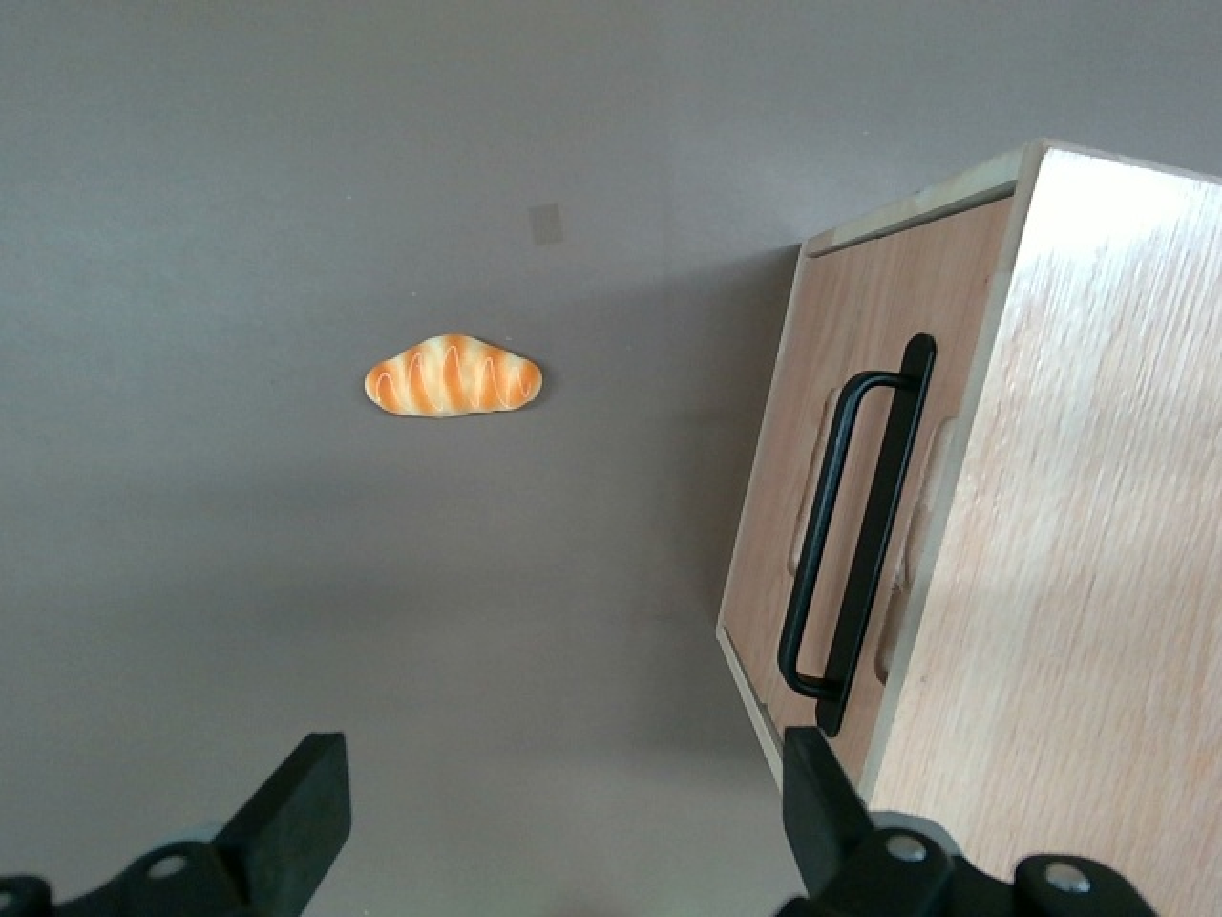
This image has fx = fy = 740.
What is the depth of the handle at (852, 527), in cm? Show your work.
True size ≈ 3.8 cm
Endpoints: (810, 517), (889, 537)
Apparent size = √((889 − 810)² + (537 − 517)²) = 81 px
Distance from the camera = focal length × true size / apparent size = 740 × 3.8 / 81 = 34.7 cm
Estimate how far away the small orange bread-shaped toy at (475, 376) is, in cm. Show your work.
True size ≈ 13.5 cm
Endpoints: (367, 376), (541, 376)
Apparent size = 541 − 367 = 174 px
Distance from the camera = focal length × true size / apparent size = 740 × 13.5 / 174 = 57.4 cm
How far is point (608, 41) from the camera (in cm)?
56.2
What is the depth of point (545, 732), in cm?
65.8
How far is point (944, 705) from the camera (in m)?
0.310
